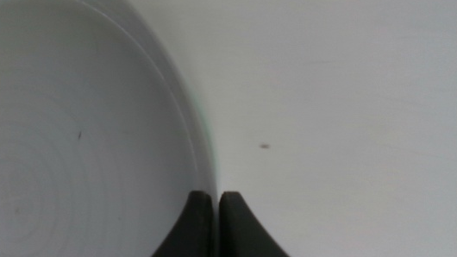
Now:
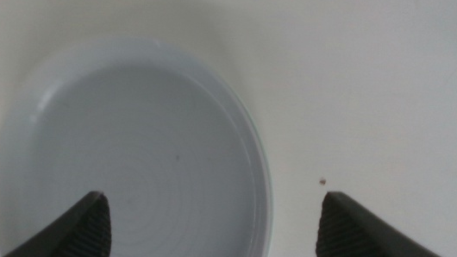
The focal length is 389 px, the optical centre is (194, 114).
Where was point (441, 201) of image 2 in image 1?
[383, 152]
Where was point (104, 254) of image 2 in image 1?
on the gripper
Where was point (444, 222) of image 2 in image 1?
[387, 171]
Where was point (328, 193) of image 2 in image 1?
on the gripper
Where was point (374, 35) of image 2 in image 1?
[317, 3]
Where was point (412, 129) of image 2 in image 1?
[354, 88]
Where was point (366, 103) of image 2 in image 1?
[313, 67]
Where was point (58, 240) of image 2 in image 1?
on the gripper
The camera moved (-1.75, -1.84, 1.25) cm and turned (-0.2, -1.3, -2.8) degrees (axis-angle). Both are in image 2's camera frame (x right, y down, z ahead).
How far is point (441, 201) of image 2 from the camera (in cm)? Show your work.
In image 1: (383, 152)
Lens distortion: small
Without the rotation = (383, 152) rotated by (0.2, 1.3, 2.8) degrees = (392, 161)
Parallax in x = 392 - 441 = -49 px
Pixels from centre = 392 - 194 = 198 px
Depth = (focal length * move right - pixels from centre * move ahead) / parallax = (389 * (-1.75) - 198 * 1.25) / (-49) = (-680.75 - 247.5) / (-49) = -928.25 / (-49) = 18.9 cm
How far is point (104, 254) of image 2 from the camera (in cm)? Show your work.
In image 1: it moves with the camera, so can't triangulate
Estimated depth ≈ 11.4 cm
